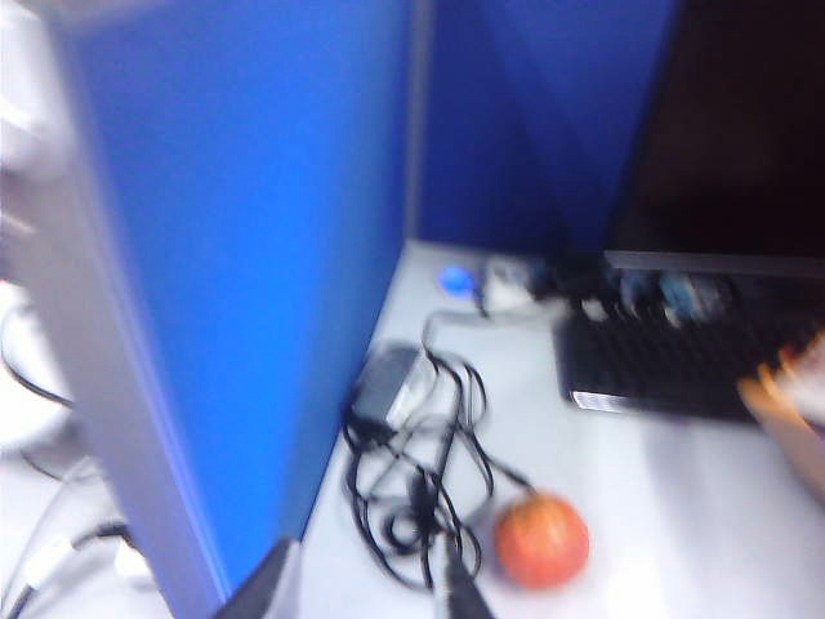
200 mm of clearance, enough for the orange? True or false?
True
please estimate depth for the counter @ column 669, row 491
In millimeters, please.
558 mm
Please estimate how far the orange @ column 543, row 542 lies from the counter. In millimeters, please.
187 mm
